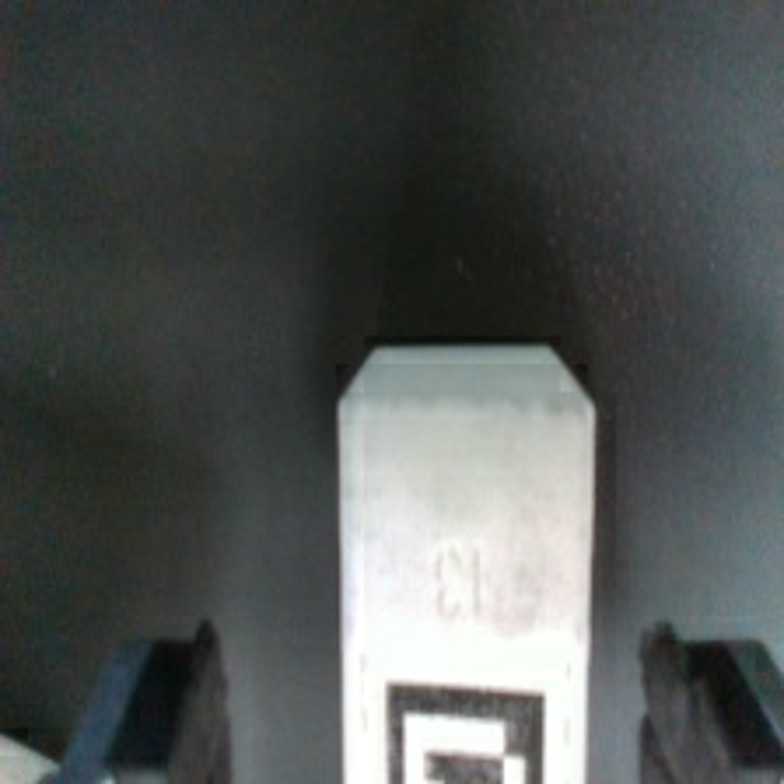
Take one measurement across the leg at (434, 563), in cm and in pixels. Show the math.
Actual size: about 3.2 cm
Opposite edges: (341, 563), (589, 563)
Size in pixels = 589 - 341 = 248 px
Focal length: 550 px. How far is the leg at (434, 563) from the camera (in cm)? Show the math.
Depth = focal length * actual size / size in pixels = 550 * 3.2 / 248 = 7.1 cm
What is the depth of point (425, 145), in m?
0.095
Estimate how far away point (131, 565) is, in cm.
10.6
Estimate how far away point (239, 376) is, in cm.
10.1
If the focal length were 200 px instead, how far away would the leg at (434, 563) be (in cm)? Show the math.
Depth = focal length * actual size / size in pixels = 200 * 3.2 / 248 = 2.6 cm
